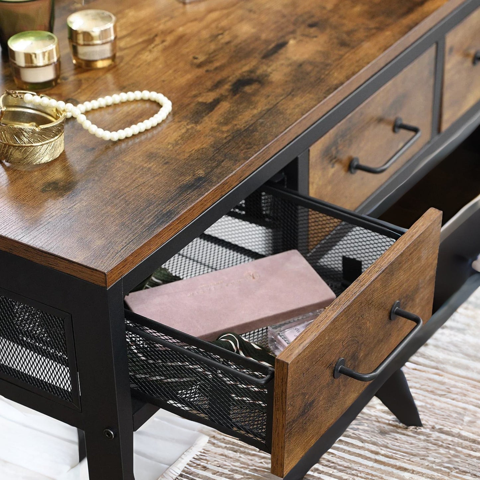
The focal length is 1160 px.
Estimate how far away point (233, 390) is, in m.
1.005
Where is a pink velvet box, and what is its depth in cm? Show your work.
Pixel: (236, 297)
Endpoints: (135, 312), (325, 283)
Apparent size = √((325 − 135)² + (312 − 283)²) = 192 px
Actual size ≈ 19.1 cm
Distance = focal length × actual size ÷ apparent size = 1160 × 19.1 ÷ 192 = 115.4 cm
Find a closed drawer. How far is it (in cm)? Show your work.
Pixel: (374, 137)
Endpoints: (320, 197), (434, 47)
Apparent size = √((434 − 320)² + (197 − 47)²) = 188 px
Actual size ≈ 21.8 cm
Distance = focal length × actual size ÷ apparent size = 1160 × 21.8 ÷ 188 = 134.5 cm
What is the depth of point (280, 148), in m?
1.126
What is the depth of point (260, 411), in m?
1.002
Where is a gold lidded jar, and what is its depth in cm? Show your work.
Pixel: (34, 59)
Endpoints: (29, 30), (41, 89)
Apparent size = √((41 − 29)² + (89 − 30)²) = 60 px
Actual size ≈ 6.1 cm
Distance = focal length × actual size ÷ apparent size = 1160 × 6.1 ÷ 60 = 117.9 cm
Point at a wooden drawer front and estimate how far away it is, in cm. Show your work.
Pixel: (350, 341)
Endpoints: (271, 472), (440, 212)
Apparent size = √((440 − 271)² + (472 − 212)²) = 310 px
Actual size ≈ 27.3 cm
Distance = focal length × actual size ÷ apparent size = 1160 × 27.3 ÷ 310 = 102.2 cm
